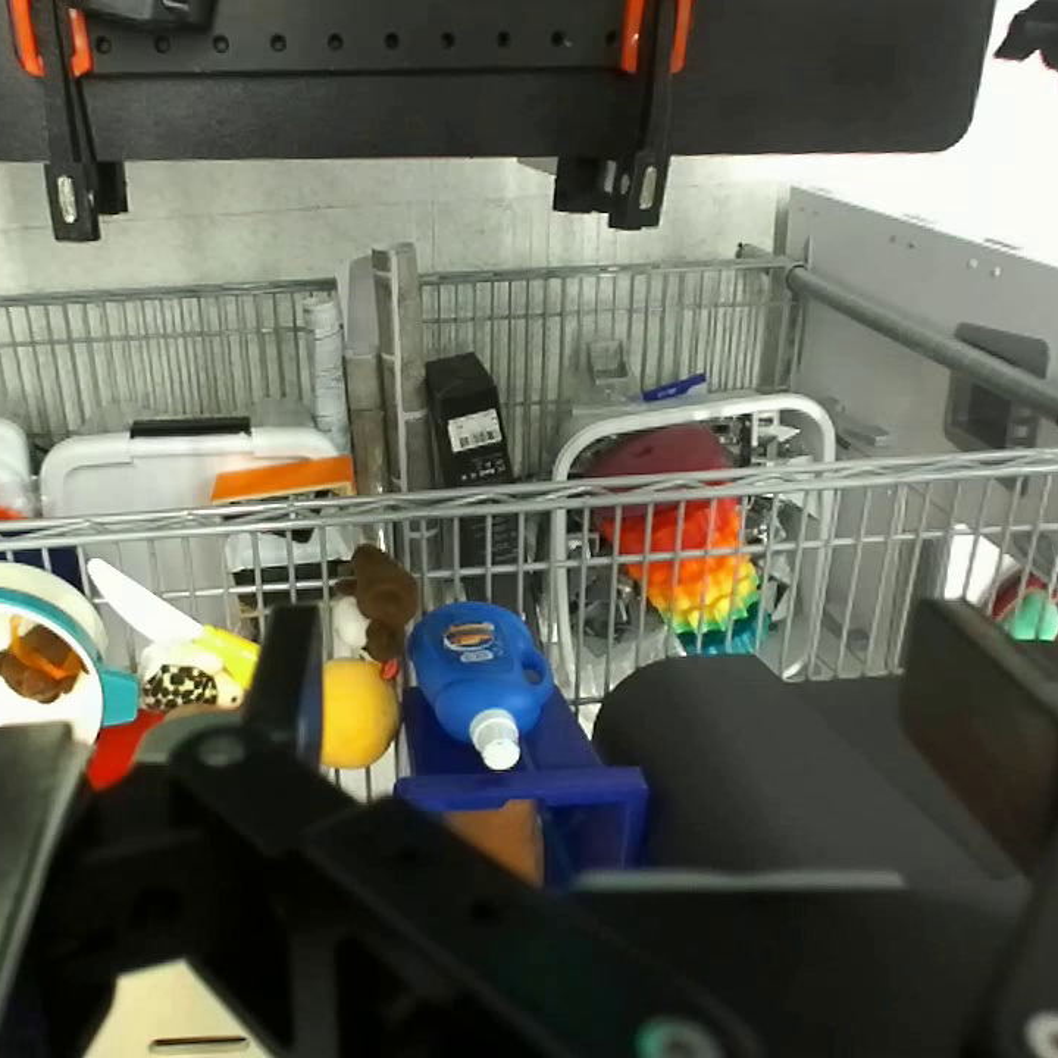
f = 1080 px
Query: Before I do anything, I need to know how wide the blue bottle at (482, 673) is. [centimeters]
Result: 7.0 cm.
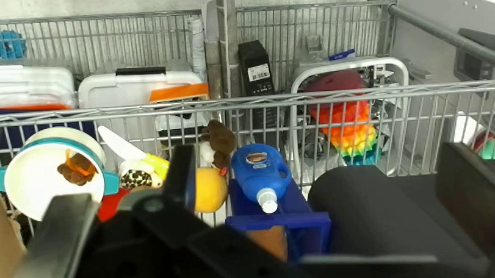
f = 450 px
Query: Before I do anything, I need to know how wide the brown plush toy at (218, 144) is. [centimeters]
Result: 4.4 cm.
